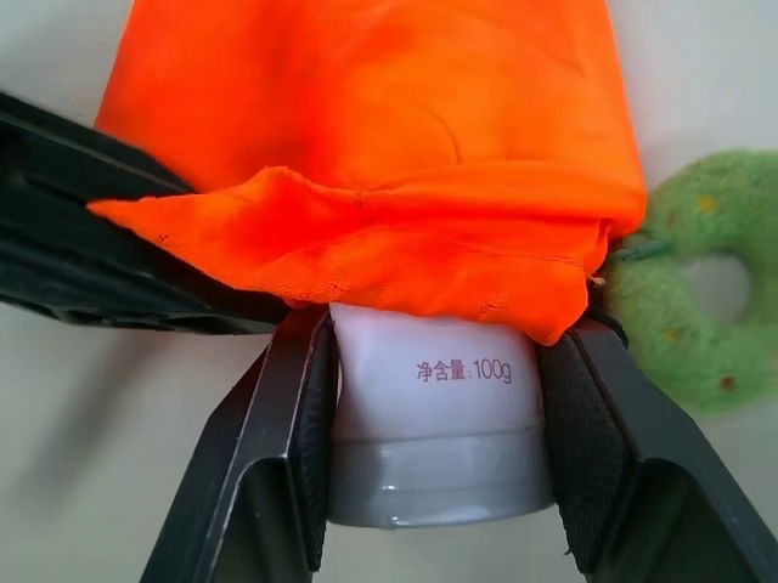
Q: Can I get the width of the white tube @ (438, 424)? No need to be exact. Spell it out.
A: Three centimetres
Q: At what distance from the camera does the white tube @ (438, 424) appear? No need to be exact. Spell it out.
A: Seven centimetres
